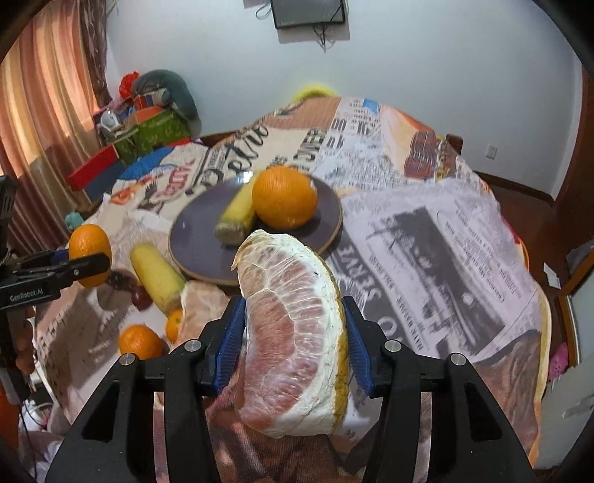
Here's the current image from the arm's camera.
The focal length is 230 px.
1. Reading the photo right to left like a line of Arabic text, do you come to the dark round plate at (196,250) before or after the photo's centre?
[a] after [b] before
[a]
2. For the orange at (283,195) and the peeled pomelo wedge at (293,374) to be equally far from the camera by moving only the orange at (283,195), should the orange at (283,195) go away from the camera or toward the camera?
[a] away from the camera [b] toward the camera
[b]
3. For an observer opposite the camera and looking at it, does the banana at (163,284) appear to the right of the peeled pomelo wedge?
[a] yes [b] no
[a]
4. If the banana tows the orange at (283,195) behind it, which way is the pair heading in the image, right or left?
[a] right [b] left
[b]
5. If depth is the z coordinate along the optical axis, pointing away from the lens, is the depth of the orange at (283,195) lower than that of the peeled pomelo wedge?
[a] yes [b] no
[b]
